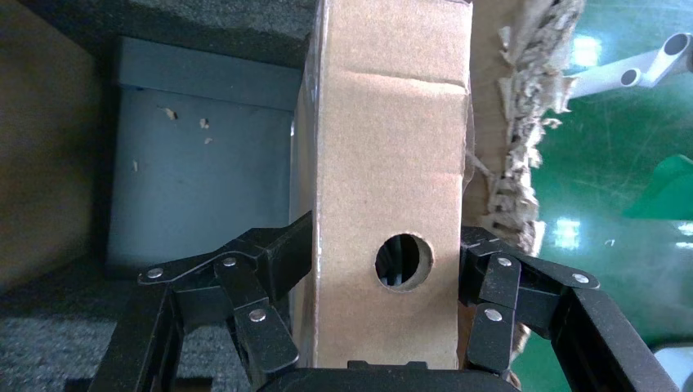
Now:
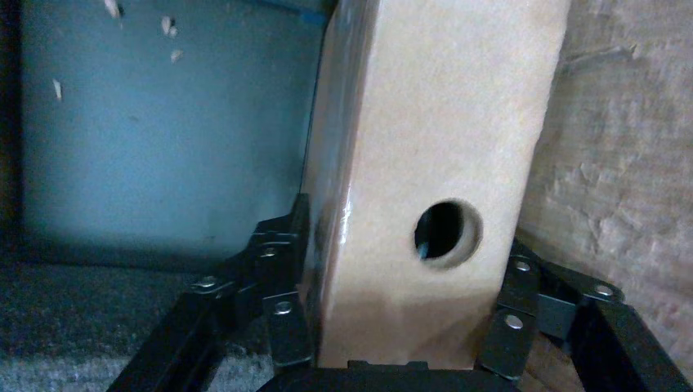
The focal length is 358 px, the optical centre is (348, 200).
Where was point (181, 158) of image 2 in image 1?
[211, 206]
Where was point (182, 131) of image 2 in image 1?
[211, 188]
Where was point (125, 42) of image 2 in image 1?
[177, 135]
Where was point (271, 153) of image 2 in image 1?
[270, 200]
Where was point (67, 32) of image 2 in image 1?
[143, 131]
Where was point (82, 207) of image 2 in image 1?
[146, 240]
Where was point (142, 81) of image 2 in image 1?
[187, 157]
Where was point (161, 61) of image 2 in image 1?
[199, 145]
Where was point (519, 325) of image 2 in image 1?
on the gripper
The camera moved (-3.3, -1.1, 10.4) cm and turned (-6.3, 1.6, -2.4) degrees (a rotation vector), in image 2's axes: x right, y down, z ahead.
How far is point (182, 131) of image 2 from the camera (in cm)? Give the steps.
Match in image 1: (211, 188)
Lens distortion: small
With the camera's turn undone = (211, 188) rotated by (6.3, -1.6, 2.4) degrees = (199, 142)
Disparity in x = 199 - 182 = 17 px
Pixels from centre = 199 - 348 = -149 px
Depth = (focal length * move right - pixels from centre * move ahead) / disparity = (358 * (-3.3) - (-149) * 10.4) / 17 = (-1181.4 - (-1549.6)) / 17 = 368.2 / 17 = 21.7 cm
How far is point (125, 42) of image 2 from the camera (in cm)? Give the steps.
Match in image 1: (177, 135)
Lens distortion: small
With the camera's turn undone = (177, 135) rotated by (6.3, -1.6, 2.4) degrees = (163, 84)
Disparity in y = 84 - 42 = 42 px
Pixels from centre = 84 - 200 = -116 px
Depth = (focal length * move down - pixels from centre * move ahead) / disparity = (358 * (-1.1) - (-116) * 10.4) / 42 = (-393.8 - (-1206.4)) / 42 = 812.6 / 42 = 19.3 cm
